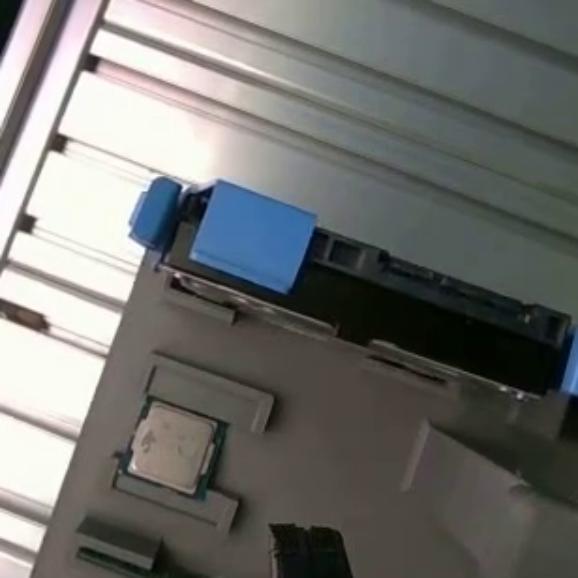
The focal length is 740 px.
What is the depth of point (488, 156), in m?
0.34
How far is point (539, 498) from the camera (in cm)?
19.3
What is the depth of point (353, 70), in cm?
34.3
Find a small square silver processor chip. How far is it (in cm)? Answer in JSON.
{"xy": [171, 440], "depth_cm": 31.9}
